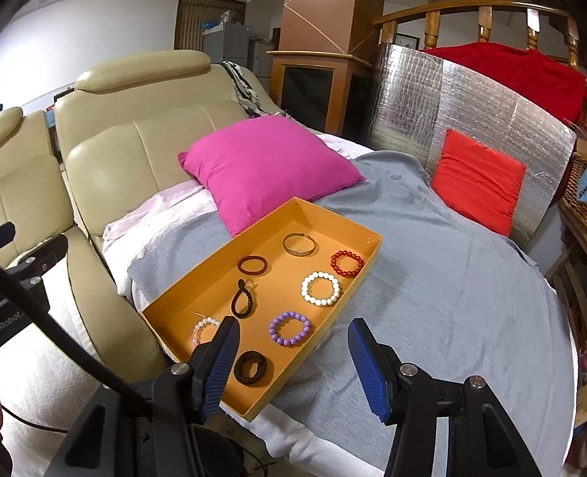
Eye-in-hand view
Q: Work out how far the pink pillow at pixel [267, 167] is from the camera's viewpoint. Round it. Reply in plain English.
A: The camera is 52cm from the pink pillow at pixel [267, 167].
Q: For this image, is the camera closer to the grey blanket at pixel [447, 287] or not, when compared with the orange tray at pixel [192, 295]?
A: No
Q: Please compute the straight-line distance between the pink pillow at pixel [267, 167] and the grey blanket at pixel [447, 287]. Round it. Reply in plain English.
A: Roughly 46cm in a straight line.
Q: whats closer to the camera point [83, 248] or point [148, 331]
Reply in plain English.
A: The nearer one is point [148, 331].
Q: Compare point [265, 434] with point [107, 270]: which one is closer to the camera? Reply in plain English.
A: It looks like point [265, 434] is nearer.
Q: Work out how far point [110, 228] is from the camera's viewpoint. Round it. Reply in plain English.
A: Around 51cm.
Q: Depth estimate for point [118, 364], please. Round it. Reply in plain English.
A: Around 30cm.
